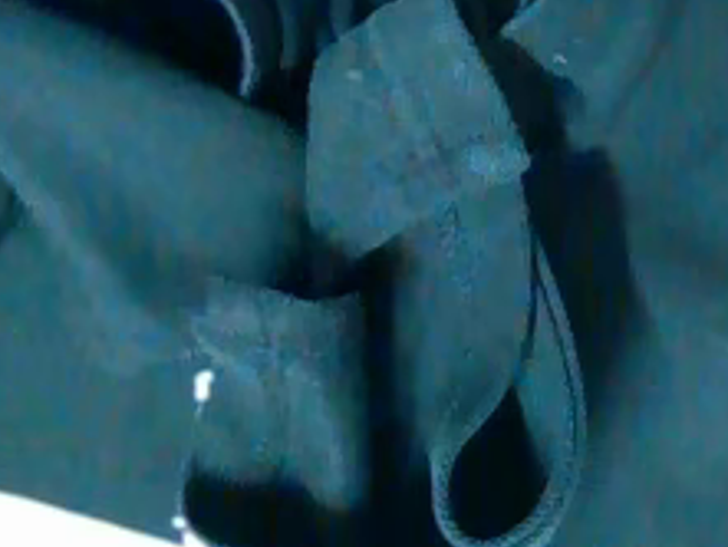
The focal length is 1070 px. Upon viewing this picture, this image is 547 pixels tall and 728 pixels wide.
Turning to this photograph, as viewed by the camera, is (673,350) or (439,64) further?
(673,350)

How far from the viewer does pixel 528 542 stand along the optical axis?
0.20 m

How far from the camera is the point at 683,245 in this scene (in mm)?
228

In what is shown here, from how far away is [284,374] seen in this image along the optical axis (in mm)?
207

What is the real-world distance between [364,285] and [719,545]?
10.0cm

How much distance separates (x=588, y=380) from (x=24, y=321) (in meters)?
0.13

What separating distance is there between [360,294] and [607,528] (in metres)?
0.08

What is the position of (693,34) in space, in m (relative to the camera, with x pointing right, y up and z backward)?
(0.071, 0.052, -0.224)

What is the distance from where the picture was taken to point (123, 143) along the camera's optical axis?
0.698 ft

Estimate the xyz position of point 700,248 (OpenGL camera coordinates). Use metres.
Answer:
(0.074, 0.005, -0.227)

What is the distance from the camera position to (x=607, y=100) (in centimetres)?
22.7

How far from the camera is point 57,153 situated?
0.22 m

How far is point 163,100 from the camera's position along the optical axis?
20.9 cm

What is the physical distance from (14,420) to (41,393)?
0.40 inches

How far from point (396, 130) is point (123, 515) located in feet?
0.42

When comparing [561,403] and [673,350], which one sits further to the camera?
[673,350]

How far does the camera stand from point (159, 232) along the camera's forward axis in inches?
8.63

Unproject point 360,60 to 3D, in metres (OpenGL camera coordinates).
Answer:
(0.000, 0.040, -0.206)

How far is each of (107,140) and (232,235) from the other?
2.9 cm

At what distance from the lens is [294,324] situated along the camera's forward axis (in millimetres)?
202
